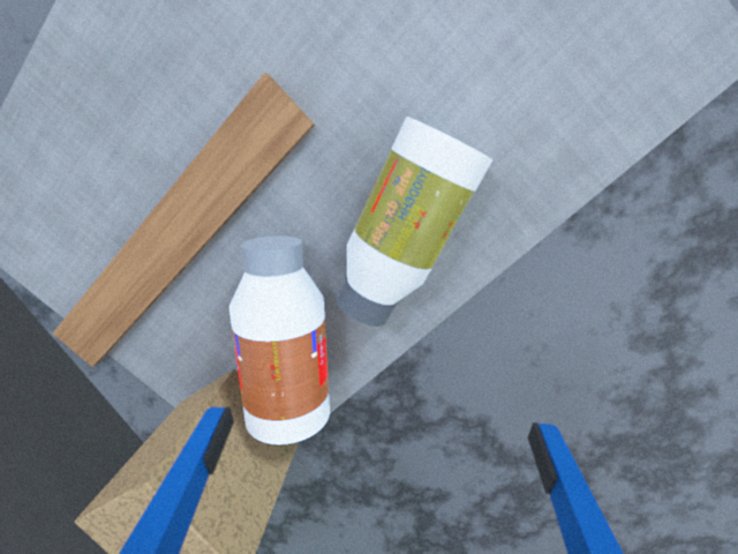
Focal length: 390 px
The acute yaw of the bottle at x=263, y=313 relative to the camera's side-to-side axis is 89°.
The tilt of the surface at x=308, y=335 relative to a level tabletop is 55°.
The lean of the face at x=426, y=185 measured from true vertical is 87°.
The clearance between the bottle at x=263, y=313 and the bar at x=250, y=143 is 0.8 in.
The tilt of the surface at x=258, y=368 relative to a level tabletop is 9°.
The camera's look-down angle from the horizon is 70°.
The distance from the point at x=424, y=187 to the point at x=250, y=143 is 3.8 in.
